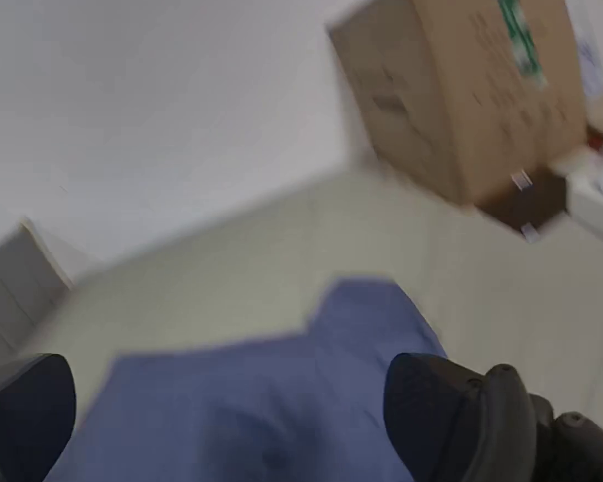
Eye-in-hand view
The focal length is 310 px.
estimated 3D distance, pixel <401, 64> to pixel <289, 77>: 512 millimetres
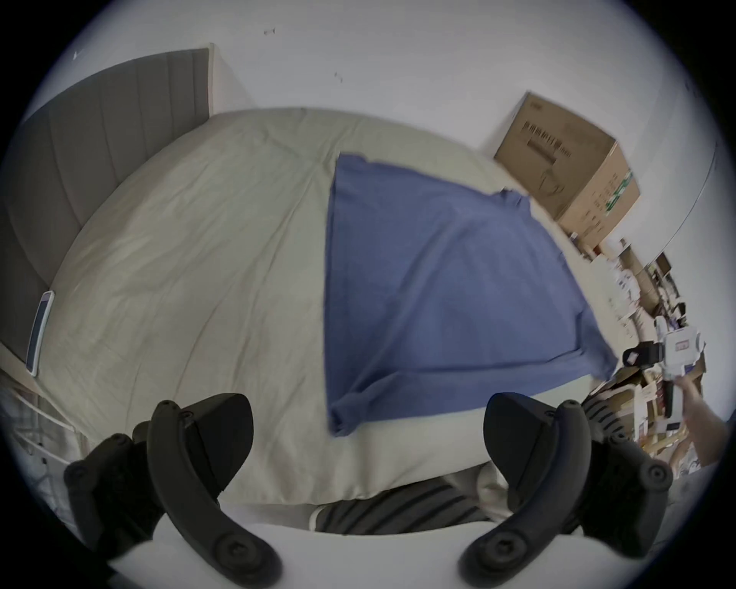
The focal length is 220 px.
estimated 3D distance, pixel <340, 267> to pixel <373, 136>: 577 millimetres
